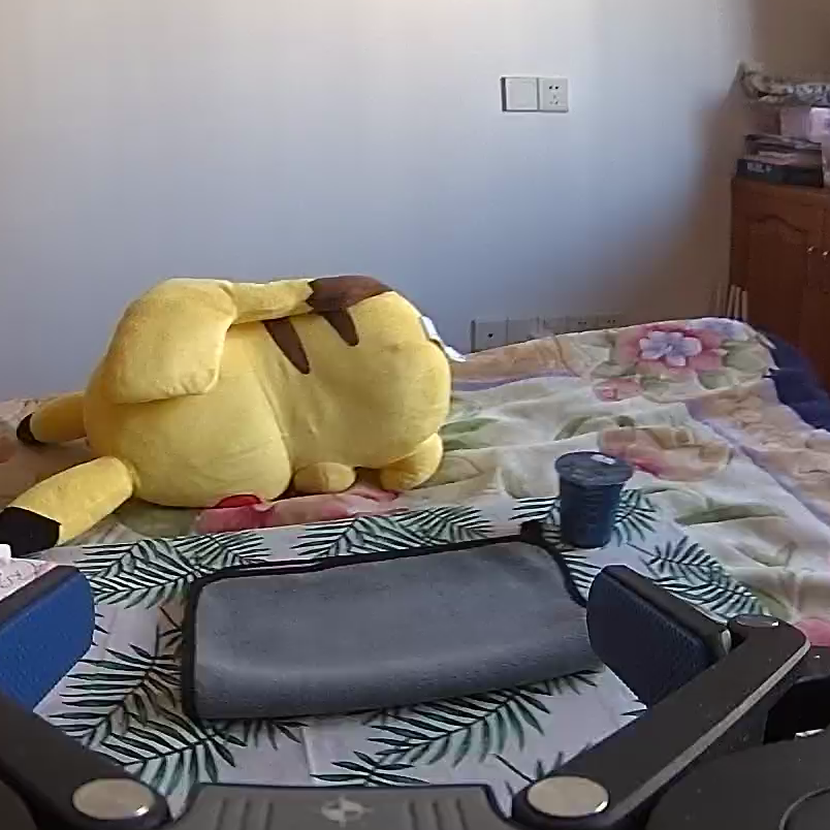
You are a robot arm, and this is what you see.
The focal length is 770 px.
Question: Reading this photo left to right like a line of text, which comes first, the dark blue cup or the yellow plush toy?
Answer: The yellow plush toy.

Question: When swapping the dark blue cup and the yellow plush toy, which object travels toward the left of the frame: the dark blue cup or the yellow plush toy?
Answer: The dark blue cup.

